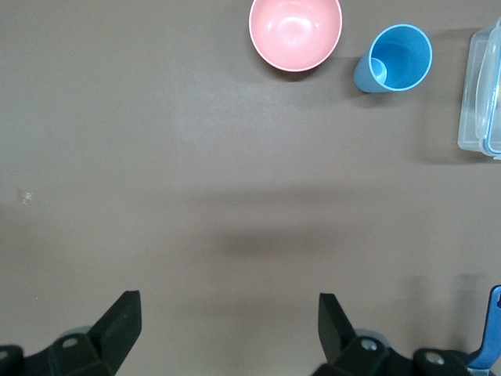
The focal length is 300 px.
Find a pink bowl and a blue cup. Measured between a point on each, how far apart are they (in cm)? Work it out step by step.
Pink bowl: pixel (296, 31), depth: about 47.6 cm
Blue cup: pixel (395, 59), depth: about 45.9 cm
Offset in the image plane: about 15.8 cm
Depth offset = 47.6 - 45.9 = 1.7 cm
Straight-line distance = sqrt(offset in the image plane^2 + depth offset^2) = sqrt(15.8^2 + 1.7^2) = 15.9 cm
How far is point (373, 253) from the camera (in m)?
0.546
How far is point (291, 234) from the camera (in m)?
0.541
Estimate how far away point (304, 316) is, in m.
0.567
